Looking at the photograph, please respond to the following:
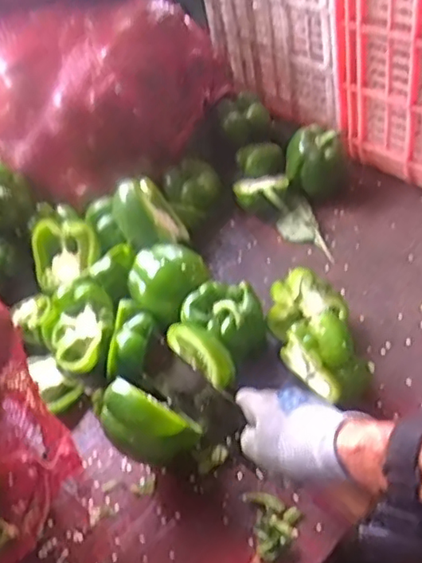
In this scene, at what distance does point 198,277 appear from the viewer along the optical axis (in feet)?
2.265

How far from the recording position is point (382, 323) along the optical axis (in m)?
0.676

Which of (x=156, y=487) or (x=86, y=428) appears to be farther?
(x=86, y=428)

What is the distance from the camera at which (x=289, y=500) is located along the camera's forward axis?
1.802 ft

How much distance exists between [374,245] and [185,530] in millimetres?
432

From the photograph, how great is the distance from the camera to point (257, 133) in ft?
2.904

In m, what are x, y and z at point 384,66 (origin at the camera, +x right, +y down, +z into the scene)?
(0.220, -0.272, 0.755)

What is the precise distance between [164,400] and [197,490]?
9.5 cm

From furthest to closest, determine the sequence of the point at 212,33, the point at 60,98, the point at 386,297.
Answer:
the point at 212,33 → the point at 60,98 → the point at 386,297

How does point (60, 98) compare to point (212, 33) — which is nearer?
point (60, 98)

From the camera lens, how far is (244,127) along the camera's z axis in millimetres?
879

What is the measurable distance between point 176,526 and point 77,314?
24.9 centimetres

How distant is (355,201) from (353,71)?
0.564 ft

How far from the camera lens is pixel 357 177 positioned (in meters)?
0.894

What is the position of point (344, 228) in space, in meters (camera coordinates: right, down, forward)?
(0.179, -0.072, 0.799)

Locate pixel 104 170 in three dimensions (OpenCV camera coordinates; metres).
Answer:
(-0.145, -0.154, 0.847)

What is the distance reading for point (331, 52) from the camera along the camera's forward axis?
2.716 ft

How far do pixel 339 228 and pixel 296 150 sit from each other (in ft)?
0.438

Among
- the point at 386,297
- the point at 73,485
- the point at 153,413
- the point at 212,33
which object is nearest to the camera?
the point at 153,413

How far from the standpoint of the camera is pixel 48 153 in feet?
2.744

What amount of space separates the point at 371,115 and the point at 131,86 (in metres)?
0.328

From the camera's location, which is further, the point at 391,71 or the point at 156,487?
the point at 391,71

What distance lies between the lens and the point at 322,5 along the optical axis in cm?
80.1
